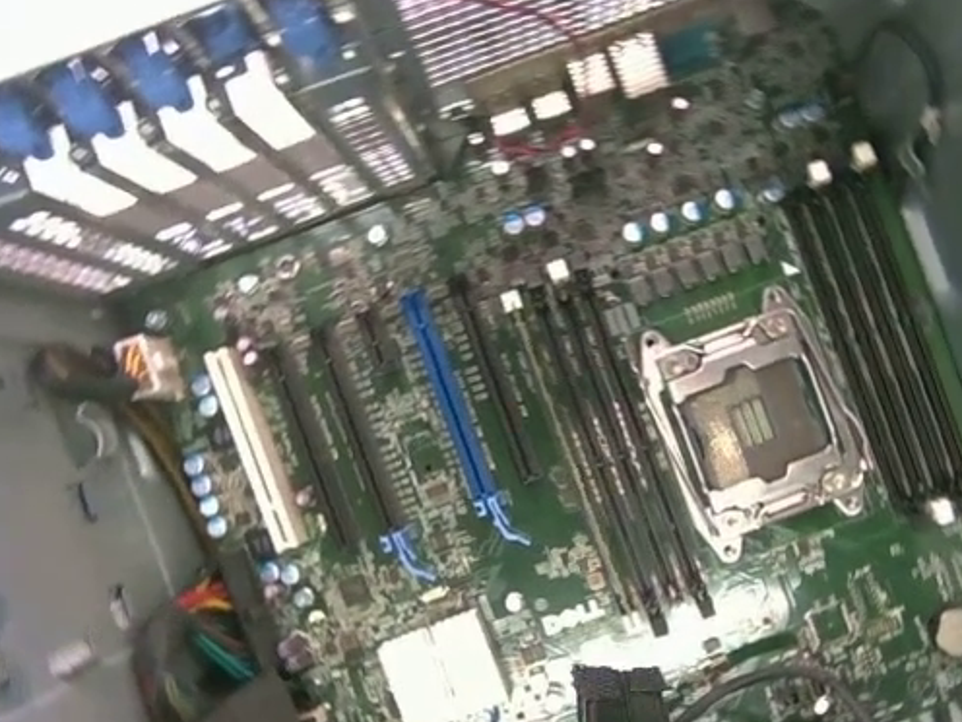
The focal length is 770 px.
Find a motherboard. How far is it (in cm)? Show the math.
Location: (611, 396)
Edges: (251, 559), (935, 318)
Size in the image = √((935 - 251)² + (559 - 318)²) = 725 px
Physical size ≈ 30.6 cm
Depth = focal length × physical size / size in the image = 770 × 30.6 / 725 = 32.5 cm
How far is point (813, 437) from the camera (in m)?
0.322
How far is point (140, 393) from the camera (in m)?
0.296
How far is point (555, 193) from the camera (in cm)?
32.3
